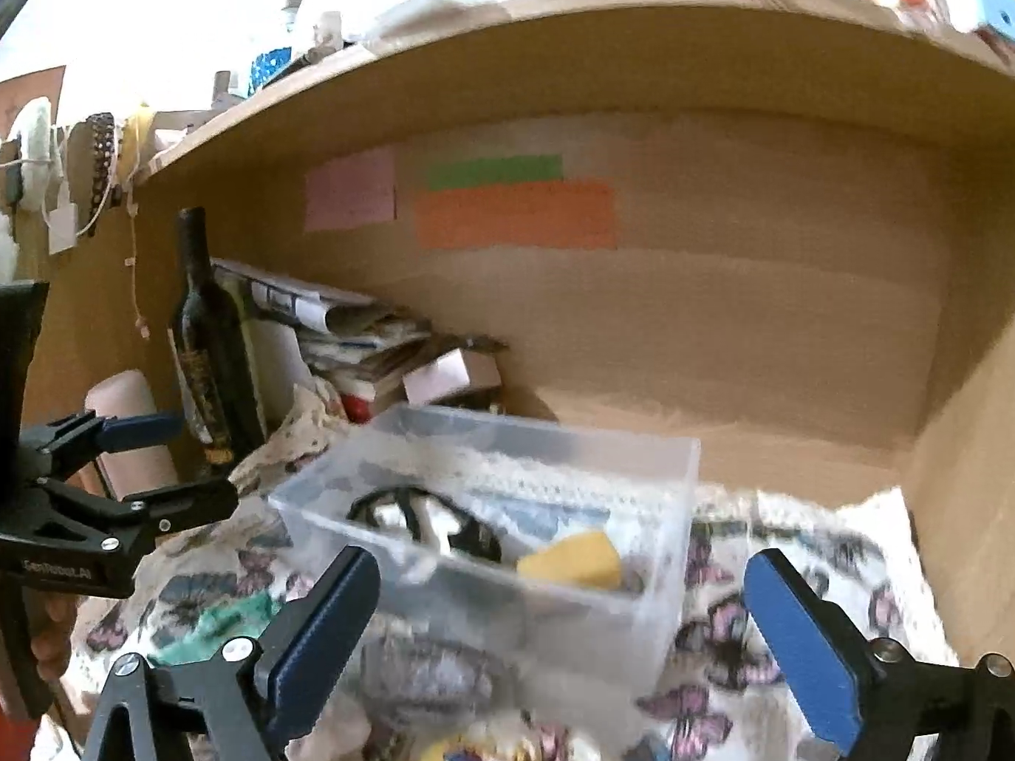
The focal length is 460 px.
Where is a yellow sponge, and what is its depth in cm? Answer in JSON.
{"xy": [573, 561], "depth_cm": 25.6}
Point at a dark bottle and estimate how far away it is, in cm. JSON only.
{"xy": [204, 340], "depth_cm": 29.3}
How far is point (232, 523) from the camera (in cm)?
30.7
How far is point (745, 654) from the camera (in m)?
0.222
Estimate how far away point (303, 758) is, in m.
0.118
